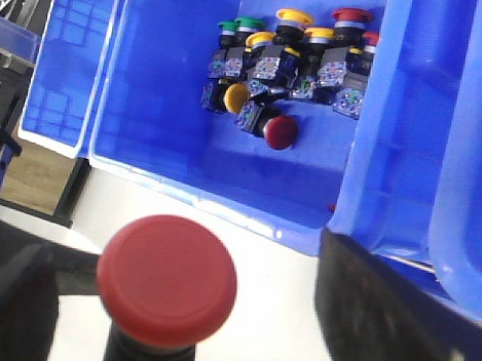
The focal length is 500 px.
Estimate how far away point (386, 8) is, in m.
0.268
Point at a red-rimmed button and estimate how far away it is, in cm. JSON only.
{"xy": [165, 273], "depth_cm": 14.0}
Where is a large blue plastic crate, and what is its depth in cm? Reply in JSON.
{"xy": [86, 8], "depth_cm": 99.8}
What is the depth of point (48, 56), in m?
0.982
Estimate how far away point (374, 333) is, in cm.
8.8
